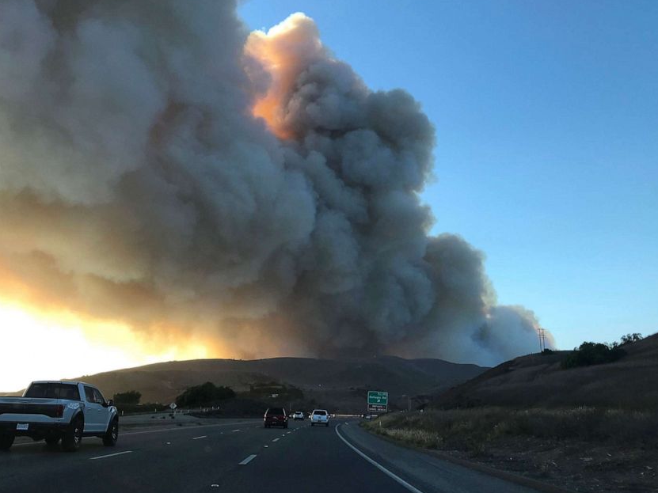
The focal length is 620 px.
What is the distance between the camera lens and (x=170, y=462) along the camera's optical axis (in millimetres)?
12173

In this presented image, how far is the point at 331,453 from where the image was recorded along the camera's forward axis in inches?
632

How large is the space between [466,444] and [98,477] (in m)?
12.8

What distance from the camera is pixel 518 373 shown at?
201ft

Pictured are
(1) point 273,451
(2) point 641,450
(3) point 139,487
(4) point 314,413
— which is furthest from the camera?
(4) point 314,413

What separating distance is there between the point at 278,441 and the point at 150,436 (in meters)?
4.66

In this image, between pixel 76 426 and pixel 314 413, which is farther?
pixel 314 413

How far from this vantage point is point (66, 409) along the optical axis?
44.1 feet

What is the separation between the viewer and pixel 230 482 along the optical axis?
31.0 ft

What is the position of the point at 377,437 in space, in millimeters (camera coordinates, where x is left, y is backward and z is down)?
(-2041, -25815, 8067)

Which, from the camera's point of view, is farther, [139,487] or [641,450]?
[641,450]

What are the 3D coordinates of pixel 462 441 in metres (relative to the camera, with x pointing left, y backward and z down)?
(-4.49, -20.44, 6.54)

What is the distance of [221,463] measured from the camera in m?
12.4

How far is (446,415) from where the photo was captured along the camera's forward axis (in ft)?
106

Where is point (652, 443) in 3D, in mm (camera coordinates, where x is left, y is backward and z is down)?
(-6688, -12533, 4076)

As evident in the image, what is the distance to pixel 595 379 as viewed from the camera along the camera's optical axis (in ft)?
142

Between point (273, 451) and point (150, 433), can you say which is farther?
point (150, 433)

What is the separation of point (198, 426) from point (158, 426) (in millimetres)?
2099

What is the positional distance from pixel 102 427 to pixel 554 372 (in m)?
46.7

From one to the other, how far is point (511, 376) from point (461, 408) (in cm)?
1690

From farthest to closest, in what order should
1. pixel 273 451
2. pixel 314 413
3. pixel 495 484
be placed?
1. pixel 314 413
2. pixel 273 451
3. pixel 495 484

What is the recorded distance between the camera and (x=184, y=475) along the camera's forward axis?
10.2 metres

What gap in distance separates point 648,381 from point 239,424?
83.0 ft
